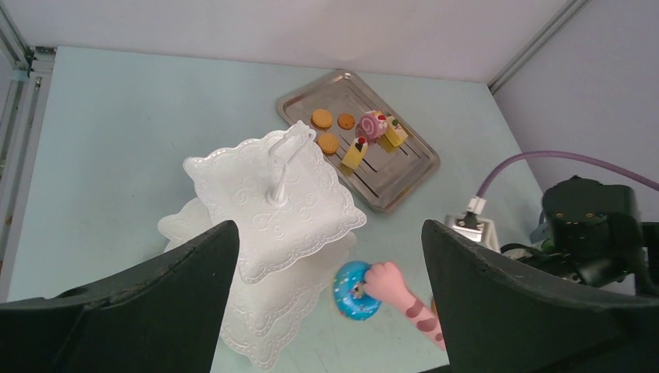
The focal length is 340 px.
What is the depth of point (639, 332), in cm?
4.8
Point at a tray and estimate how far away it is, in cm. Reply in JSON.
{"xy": [392, 171], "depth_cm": 76.4}
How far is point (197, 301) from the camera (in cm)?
10.4
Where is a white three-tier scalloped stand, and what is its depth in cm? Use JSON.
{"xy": [268, 186], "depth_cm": 36.0}
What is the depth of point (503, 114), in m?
1.049
